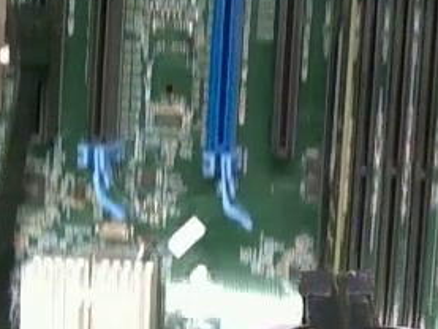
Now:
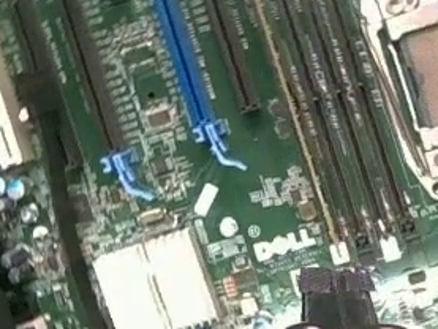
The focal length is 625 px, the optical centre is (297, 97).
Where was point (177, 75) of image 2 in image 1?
[210, 77]
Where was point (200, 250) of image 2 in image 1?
[156, 294]
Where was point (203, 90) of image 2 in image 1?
[234, 109]
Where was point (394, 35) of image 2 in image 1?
out of view
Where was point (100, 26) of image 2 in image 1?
out of view
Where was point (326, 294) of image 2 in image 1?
on the gripper
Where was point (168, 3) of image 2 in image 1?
out of view
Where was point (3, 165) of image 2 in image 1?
out of view
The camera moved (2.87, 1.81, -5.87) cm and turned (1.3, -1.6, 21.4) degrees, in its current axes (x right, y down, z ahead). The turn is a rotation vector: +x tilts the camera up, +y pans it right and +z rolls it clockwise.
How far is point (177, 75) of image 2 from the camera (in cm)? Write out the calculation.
Same point in image 1: (210, 77)
Lens distortion: small
Corrected for the turn = (210, 77) rotated by (-1.3, 1.6, -21.4) degrees = (229, 121)
Disparity in x = 229 − 177 = 52 px
Pixels from centre = 229 − 297 = -68 px
Depth = (focal length × move right − pixels from centre × move ahead) ÷ disparity = (625 × 2.87 − (-68) × (-5.87)) ÷ 52 = (1793.75 − 399.16) ÷ 52 = 1394.59 ÷ 52 = 26.8 cm
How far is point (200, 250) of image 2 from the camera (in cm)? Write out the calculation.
Same point in image 1: (156, 294)
Lens distortion: small
Corrected for the turn = (156, 294) rotated by (-1.3, 1.6, -21.4) degrees = (257, 343)
Disparity in y = 343 − 250 = 93 px
Pixels from centre = 343 − 97 = 246 px
Depth = (focal length × move down − pixels from centre × move ahead) ÷ disparity = (625 × 1.81 − 246 × (-5.87)) ÷ 93 = (1131.25 − (-1444.02)) ÷ 93 = 2575.27 ÷ 93 = 27.7 cm
